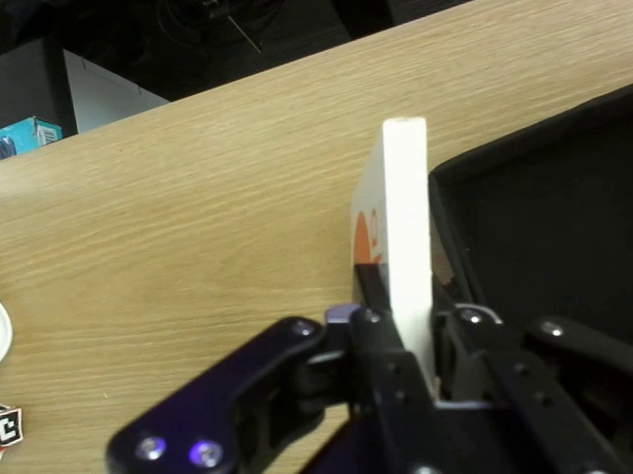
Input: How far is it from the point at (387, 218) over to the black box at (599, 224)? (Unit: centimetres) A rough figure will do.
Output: 21cm
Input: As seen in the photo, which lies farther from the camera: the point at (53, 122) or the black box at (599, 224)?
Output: the point at (53, 122)
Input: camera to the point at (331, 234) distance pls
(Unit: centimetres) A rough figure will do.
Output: 35cm
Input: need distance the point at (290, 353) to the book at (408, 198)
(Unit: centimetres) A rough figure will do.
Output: 6cm
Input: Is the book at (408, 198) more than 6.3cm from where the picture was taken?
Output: yes
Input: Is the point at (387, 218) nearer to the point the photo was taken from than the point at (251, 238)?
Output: yes
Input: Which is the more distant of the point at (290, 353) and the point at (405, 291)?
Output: the point at (405, 291)
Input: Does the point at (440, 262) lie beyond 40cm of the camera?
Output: no
